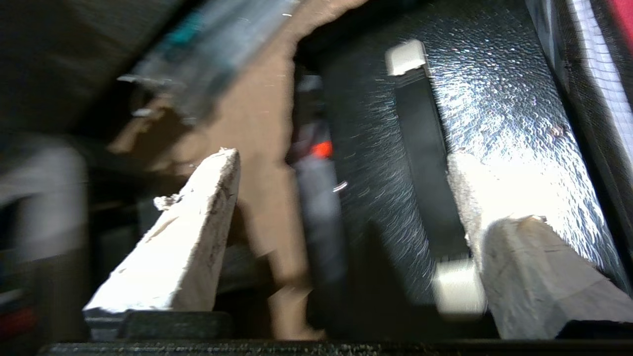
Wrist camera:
Does the spot at pixel 608,268 appear closer to the camera than the spot at pixel 519,190 in this picture? Answer: Yes
Straight-line distance, the spot at pixel 519,190 to the spot at pixel 608,268? Answer: 0.058 m
Could you estimate how far the spot at pixel 534,102 is from the camera? Answer: 0.200 m
What's the range from the camera to the spot at pixel 510,119? Answer: 0.204 m
Please determine how far apart the spot at pixel 510,119 and the spot at pixel 534,102 are. Answer: 0.017 m
